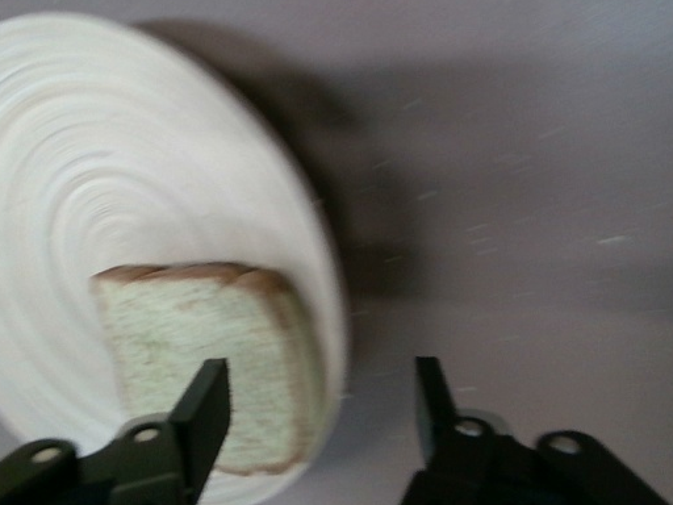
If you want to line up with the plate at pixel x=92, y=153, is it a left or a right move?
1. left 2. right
1
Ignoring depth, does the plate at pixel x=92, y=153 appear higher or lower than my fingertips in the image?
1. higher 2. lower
1
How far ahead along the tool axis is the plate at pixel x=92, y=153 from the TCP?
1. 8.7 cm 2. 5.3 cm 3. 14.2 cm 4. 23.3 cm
3
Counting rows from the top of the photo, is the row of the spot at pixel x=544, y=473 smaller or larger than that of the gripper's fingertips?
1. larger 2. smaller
1
